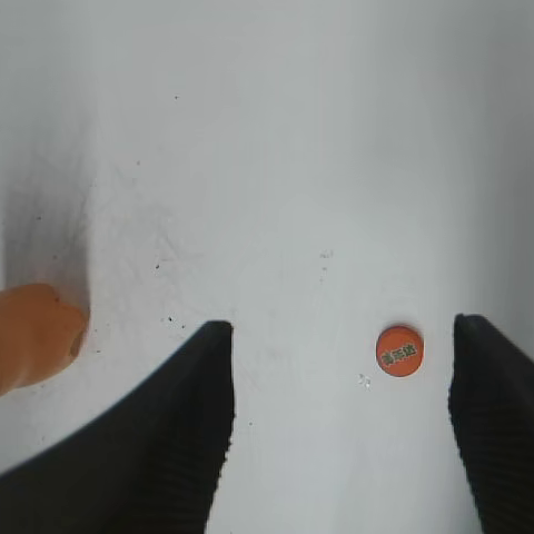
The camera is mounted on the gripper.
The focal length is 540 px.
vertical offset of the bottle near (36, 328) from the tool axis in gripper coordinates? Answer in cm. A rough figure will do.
down: 10

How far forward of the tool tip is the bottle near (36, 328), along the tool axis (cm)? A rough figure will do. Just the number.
18

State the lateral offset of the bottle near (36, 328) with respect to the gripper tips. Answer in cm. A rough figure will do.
left: 18

